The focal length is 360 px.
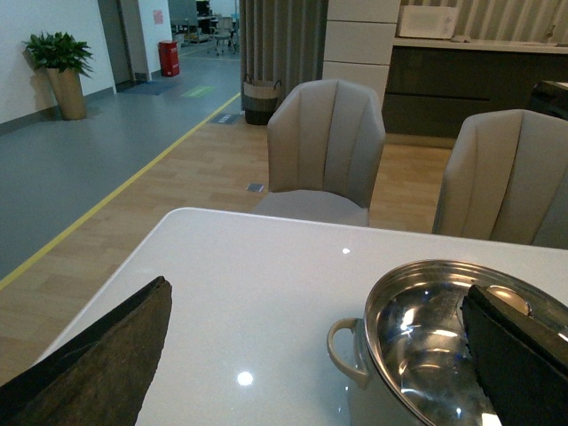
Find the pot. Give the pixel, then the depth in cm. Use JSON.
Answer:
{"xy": [355, 351], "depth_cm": 36.7}

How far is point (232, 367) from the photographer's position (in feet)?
1.566

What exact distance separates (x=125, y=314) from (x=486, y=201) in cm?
128.8

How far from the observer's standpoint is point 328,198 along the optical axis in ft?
5.135

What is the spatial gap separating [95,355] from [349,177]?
144.9cm

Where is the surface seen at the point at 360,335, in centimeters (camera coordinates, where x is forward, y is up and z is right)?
(36.5, -12.0, 8.0)

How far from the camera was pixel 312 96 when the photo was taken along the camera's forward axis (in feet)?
4.459

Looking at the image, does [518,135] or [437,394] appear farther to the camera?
[518,135]

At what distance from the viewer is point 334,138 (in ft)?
4.643

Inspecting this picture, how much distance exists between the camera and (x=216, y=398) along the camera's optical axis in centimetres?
43.6

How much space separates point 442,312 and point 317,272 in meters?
0.267

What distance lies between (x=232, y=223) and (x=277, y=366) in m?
0.395

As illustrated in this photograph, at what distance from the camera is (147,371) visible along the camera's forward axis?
0.087m

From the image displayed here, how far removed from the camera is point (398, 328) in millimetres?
429

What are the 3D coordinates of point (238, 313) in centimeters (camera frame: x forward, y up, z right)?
(57.4, -15.4, -7.3)

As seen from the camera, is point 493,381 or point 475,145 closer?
point 493,381

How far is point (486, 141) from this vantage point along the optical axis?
1.071 meters

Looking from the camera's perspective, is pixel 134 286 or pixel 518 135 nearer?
pixel 134 286
